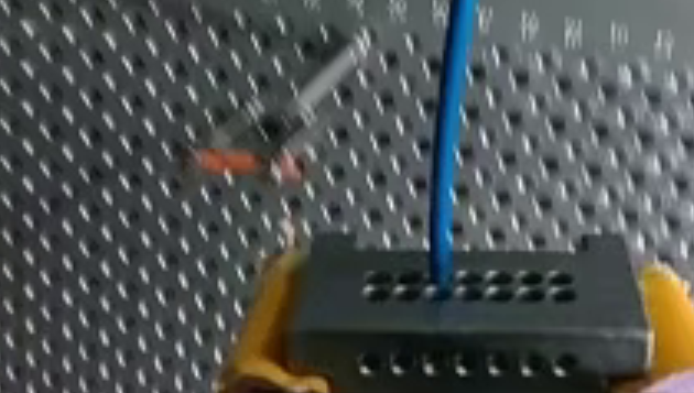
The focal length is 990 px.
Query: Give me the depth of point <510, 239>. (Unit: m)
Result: 0.470
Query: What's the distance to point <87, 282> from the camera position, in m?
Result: 0.530
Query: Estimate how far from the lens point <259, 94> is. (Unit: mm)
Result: 472
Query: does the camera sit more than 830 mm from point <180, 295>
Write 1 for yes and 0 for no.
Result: 0
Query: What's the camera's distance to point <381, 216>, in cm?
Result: 48.3
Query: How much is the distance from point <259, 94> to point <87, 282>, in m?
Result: 0.141
